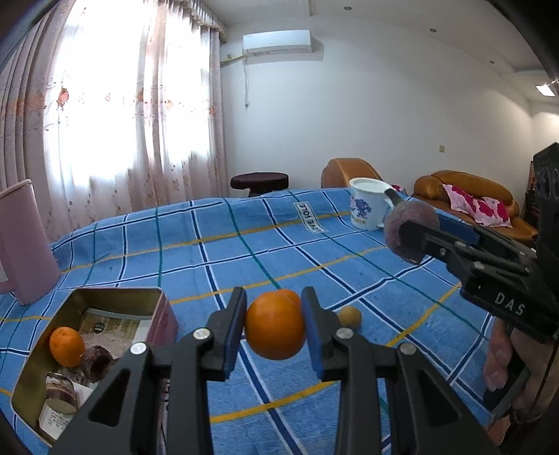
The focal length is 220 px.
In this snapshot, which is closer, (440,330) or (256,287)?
(440,330)

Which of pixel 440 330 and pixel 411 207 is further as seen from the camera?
pixel 440 330

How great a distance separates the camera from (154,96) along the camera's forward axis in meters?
1.097

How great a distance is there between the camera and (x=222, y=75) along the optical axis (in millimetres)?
2023

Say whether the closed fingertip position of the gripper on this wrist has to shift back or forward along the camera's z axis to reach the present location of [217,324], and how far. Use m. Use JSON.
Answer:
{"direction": "back", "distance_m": 0.045}

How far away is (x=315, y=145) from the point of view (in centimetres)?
230.3

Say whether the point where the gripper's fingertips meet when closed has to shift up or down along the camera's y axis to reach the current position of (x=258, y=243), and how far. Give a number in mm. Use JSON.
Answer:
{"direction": "up", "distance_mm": 28}

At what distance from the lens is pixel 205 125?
1.911m

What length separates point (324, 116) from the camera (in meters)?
2.135

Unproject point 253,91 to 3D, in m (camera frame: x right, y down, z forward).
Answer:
(-0.242, -1.768, 2.107)

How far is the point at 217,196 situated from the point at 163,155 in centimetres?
97.2

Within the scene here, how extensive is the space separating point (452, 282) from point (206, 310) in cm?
36.2

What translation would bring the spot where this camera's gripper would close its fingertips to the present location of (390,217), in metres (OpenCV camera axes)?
(0.092, -0.052, 0.019)

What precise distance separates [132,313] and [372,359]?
259 mm

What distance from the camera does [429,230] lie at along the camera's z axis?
0.115 meters

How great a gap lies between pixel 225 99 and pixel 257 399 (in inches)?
110.29

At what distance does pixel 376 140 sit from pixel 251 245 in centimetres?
248.1

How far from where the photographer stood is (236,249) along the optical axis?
1.207 feet

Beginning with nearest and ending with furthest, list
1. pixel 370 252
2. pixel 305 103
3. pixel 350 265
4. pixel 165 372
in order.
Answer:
pixel 165 372 → pixel 350 265 → pixel 370 252 → pixel 305 103

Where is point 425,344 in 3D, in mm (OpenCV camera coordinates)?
(157, 109, 160)

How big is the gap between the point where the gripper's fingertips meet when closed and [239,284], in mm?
156

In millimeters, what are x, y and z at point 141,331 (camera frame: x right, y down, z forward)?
(-149, 104, 191)

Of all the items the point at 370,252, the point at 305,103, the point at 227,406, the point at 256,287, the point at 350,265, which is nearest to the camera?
the point at 227,406

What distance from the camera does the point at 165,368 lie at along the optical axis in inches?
2.42

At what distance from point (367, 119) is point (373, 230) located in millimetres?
2312

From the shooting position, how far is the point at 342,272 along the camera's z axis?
0.292 m
